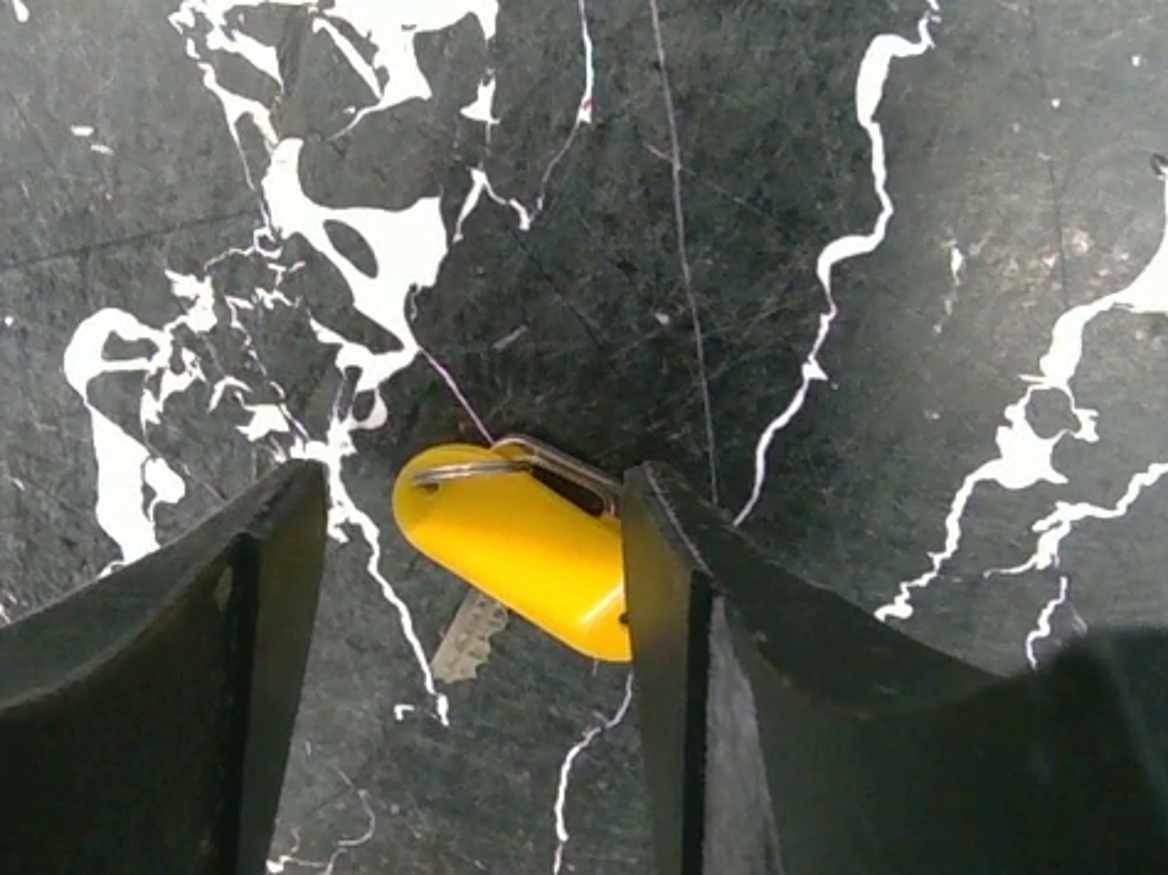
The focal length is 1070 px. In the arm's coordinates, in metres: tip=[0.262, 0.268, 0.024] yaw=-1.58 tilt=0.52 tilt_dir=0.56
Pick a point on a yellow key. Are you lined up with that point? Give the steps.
Yellow key: pixel (481, 513)
Where the gripper would land: (484, 458)
Offset right in the image: about 0.001 m
Offset up in the image: about -0.008 m
Image right, in the arm's axes = (cos(yaw), sin(yaw)) = (cos(-1.58), sin(-1.58)) = (-0.009, -1.000)
Image up, in the arm's axes = (-sin(yaw), cos(yaw)) = (1.000, -0.009)
Move = offset right * image right + offset up * image up = 0.001 * (-0.009, -1.000) + (-0.008) * (1.000, -0.009) = (-0.008, -0.001) m
Goal = tip + move = (0.262, 0.268) + (-0.008, -0.001) = (0.254, 0.267) m
Length of the move = sqrt((-0.008)^2 + (-0.001)^2) = 0.008 m
Lined up (within 0.02 m)? 0.008 < 0.02, so yes
